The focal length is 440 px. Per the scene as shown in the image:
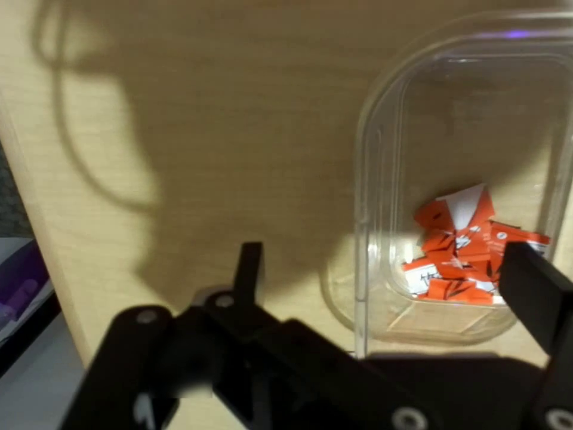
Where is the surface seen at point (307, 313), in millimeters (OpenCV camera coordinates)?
(15, 70, 312)

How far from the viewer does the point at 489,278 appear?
26.6 cm

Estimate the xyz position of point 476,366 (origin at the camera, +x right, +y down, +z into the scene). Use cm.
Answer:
(4.0, 3.2, 9.1)

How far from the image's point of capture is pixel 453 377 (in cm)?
8.8

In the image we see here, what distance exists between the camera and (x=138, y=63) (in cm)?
25.6

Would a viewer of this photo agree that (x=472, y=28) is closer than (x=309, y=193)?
Yes

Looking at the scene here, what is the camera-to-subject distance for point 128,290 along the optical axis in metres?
0.339

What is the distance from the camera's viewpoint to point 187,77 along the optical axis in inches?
9.99

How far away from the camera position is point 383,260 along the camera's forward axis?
281 mm

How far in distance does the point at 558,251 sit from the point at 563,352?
0.200m

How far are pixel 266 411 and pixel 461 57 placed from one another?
0.197m

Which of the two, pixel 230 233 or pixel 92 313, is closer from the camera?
pixel 230 233

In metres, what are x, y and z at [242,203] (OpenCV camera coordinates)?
(-0.029, -0.007, 0.284)

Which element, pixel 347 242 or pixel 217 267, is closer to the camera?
pixel 347 242

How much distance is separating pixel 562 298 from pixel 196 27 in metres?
0.215

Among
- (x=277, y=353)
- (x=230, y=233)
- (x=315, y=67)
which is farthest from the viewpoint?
(x=230, y=233)

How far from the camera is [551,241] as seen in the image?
0.252 meters

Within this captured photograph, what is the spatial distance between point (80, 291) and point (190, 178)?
0.478ft

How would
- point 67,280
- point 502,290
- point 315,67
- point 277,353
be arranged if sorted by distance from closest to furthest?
point 277,353, point 502,290, point 315,67, point 67,280

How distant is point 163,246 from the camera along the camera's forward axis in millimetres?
312

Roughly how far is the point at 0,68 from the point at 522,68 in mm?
300

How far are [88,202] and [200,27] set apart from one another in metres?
0.147

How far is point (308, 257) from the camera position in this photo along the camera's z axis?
0.291 meters
